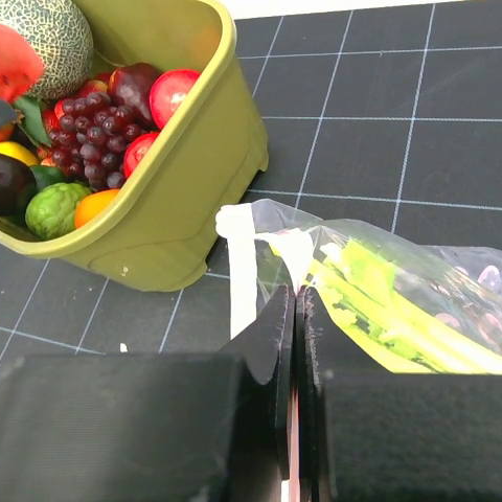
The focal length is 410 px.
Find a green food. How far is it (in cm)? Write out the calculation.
Pixel: (49, 213)
Endpoints: (33, 199), (73, 217)
Span in the image = √((73 - 33)² + (217 - 199)²) = 44 px
Real span ≈ 4.5 cm
Depth = focal length · real span / span in the image = 410 · 4.5 / 44 = 41.9 cm
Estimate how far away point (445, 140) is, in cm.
43.7
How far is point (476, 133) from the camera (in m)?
0.430
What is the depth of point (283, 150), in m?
0.490
